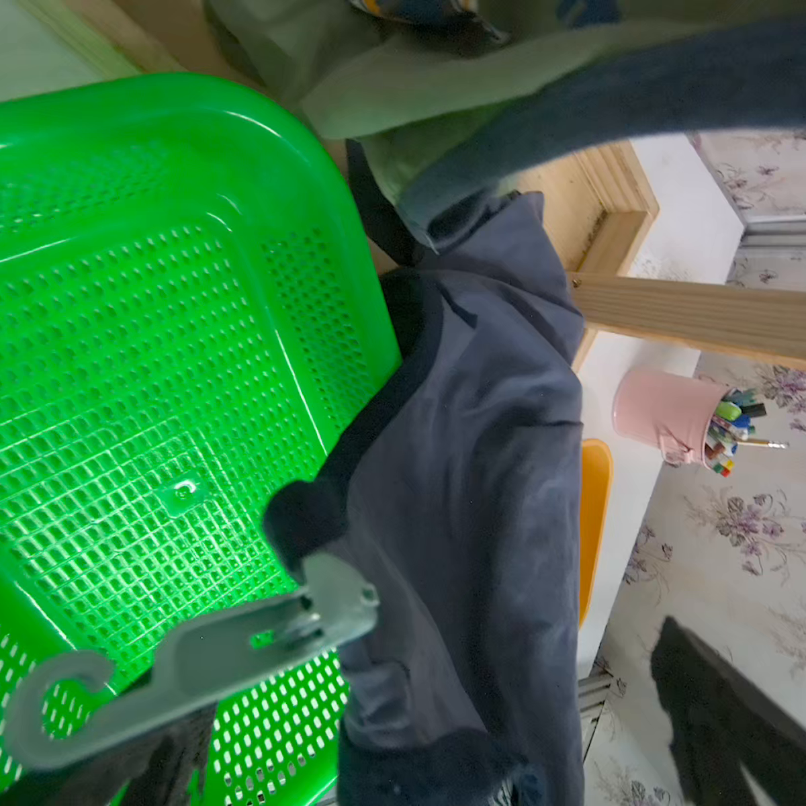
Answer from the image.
> Give the straight-line distance between the green basket @ (100, 345) and the tool tip.
1: 257 millimetres 2: 138 millimetres
1: 257 millimetres
